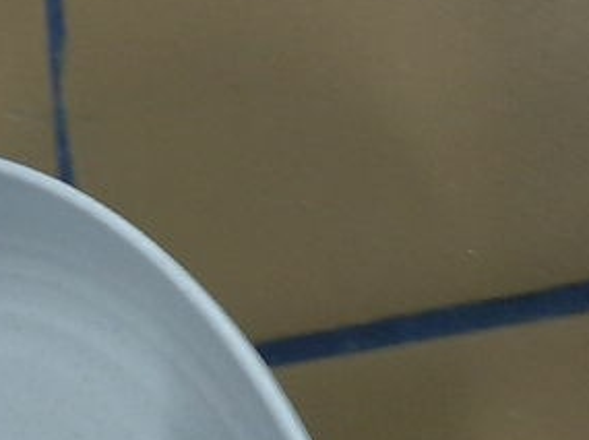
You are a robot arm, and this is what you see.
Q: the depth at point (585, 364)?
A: I'd say 29.2 centimetres.
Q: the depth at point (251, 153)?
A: I'd say 35.6 centimetres.
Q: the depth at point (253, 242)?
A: I'd say 35.0 centimetres.
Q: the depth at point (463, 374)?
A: I'd say 30.8 centimetres.
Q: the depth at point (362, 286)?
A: I'd say 32.9 centimetres.
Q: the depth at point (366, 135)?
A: I'd say 33.7 centimetres.
